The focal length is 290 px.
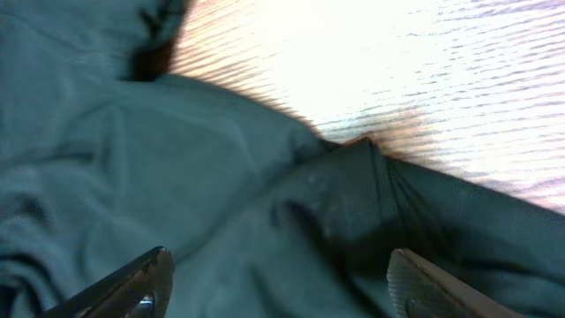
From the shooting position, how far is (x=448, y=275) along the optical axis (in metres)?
0.07

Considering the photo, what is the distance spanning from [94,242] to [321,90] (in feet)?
0.78

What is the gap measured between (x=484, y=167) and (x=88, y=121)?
29.2cm

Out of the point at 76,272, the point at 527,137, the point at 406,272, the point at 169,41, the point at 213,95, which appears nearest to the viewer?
the point at 406,272

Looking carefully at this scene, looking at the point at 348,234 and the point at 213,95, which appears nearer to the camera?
the point at 348,234

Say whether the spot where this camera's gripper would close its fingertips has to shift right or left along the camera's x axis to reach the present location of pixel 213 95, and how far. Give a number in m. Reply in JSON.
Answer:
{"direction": "left", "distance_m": 0.043}

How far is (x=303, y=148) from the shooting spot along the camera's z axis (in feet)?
0.56

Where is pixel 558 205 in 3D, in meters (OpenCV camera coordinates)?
(0.141, 0.024, 0.144)

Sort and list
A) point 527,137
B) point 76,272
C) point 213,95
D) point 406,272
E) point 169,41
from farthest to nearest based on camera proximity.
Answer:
1. point 76,272
2. point 169,41
3. point 213,95
4. point 527,137
5. point 406,272

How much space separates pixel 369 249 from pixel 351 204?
0.089 ft

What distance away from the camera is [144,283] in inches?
2.99

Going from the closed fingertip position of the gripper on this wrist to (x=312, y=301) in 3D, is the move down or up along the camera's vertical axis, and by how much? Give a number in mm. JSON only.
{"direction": "down", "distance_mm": 52}

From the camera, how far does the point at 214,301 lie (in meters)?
0.20

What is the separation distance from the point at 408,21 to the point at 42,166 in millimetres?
314

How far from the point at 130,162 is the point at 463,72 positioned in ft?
0.79

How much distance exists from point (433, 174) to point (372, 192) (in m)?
0.04

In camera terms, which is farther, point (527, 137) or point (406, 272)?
point (527, 137)

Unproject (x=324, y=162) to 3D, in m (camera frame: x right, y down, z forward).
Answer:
(0.025, 0.003, 0.158)

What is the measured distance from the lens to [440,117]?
15.6 centimetres

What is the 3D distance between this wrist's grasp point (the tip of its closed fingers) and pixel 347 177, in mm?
75

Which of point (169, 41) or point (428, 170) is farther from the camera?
point (169, 41)

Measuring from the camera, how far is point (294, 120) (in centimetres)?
17.0

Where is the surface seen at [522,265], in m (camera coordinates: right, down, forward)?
(0.125, 0.056, 0.147)

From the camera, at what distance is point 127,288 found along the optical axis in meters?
0.07

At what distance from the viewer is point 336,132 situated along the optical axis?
178 mm

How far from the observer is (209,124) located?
20.2cm

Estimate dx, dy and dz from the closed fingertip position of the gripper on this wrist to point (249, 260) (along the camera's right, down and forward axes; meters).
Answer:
(-0.020, 0.032, 0.093)
